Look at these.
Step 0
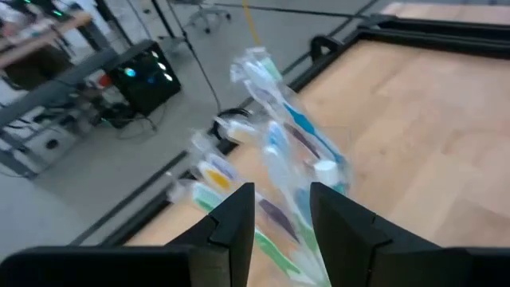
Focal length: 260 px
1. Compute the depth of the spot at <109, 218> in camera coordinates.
1.60 m
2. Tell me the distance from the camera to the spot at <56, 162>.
2.23 m
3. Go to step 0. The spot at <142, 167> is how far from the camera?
1.84 m
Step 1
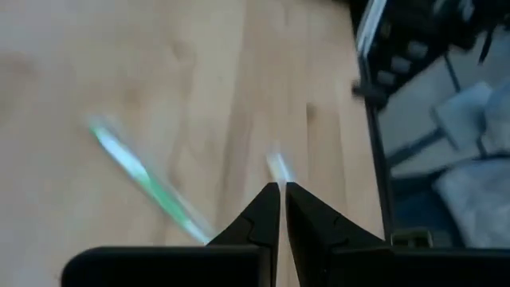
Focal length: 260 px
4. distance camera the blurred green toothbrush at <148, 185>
0.23 m
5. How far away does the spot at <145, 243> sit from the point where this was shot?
0.21 m
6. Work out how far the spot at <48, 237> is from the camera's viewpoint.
0.19 m
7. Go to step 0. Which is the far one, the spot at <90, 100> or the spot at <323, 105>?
the spot at <90, 100>
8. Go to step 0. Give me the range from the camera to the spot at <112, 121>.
2.36 m
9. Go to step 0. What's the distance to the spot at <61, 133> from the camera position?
2.58 m
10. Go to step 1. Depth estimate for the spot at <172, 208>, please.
0.22 m
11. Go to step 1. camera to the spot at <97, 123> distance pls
0.24 m
